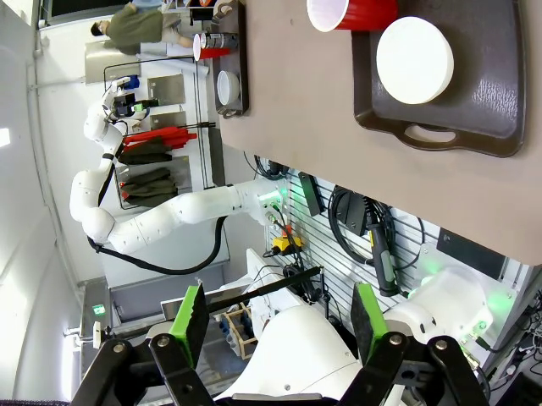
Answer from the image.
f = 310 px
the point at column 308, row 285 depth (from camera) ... 1041 millimeters
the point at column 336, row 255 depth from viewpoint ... 908 millimeters
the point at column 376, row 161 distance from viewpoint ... 492 millimeters
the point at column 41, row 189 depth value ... 3433 millimeters
